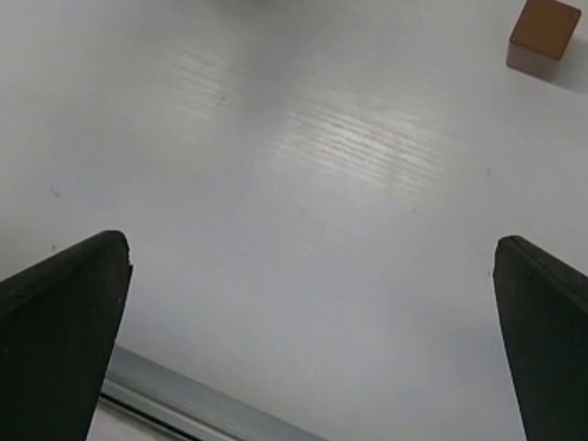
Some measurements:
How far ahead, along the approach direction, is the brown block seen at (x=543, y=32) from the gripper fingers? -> 19.9 cm
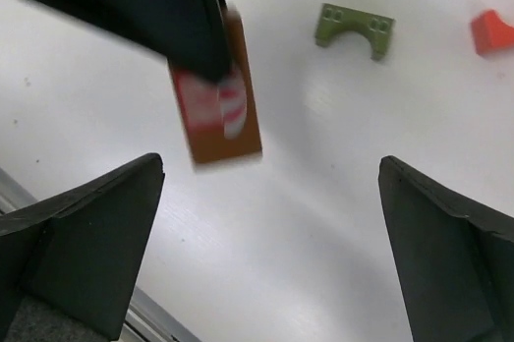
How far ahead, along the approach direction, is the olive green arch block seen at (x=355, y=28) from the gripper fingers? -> 18.7 cm
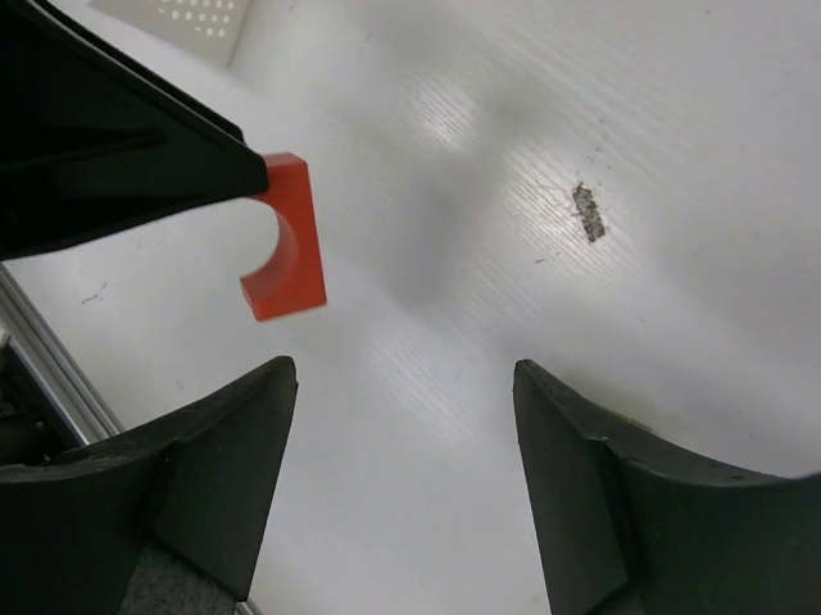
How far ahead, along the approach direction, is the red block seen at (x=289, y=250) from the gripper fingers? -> 6.5 cm
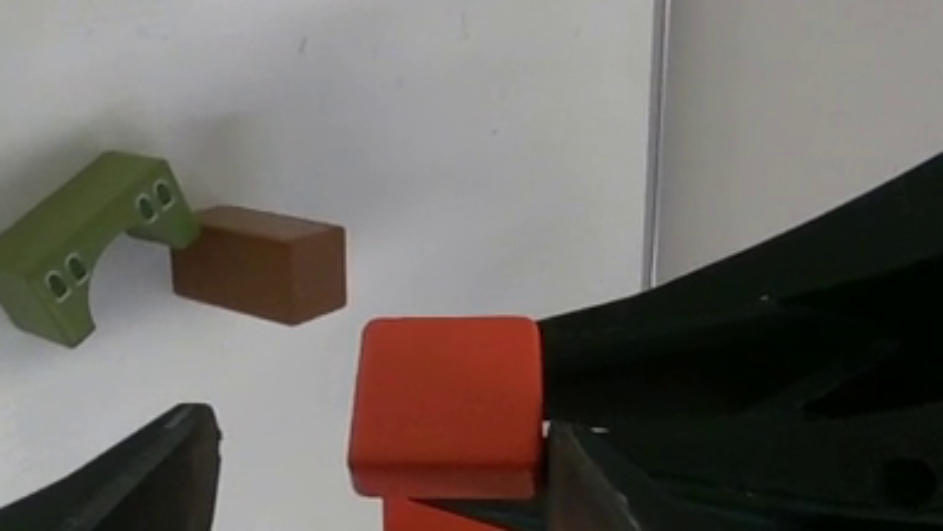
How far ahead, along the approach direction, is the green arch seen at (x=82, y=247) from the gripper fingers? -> 11.6 cm
